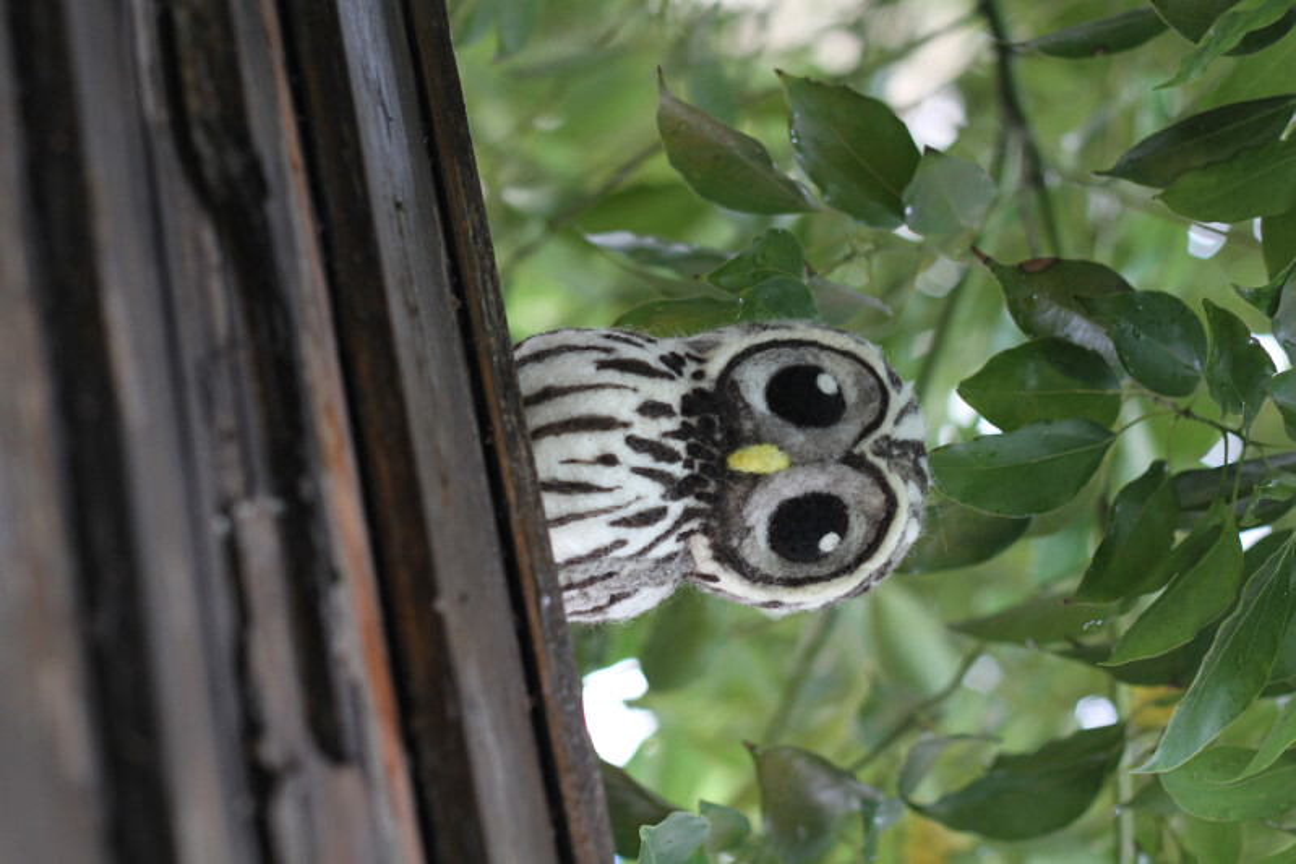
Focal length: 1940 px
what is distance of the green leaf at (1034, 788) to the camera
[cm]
59.6
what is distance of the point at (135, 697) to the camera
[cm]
30.2
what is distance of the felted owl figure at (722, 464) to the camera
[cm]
47.6
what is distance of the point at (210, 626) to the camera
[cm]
31.6
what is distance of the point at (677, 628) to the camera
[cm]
71.6
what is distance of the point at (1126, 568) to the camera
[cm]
50.0
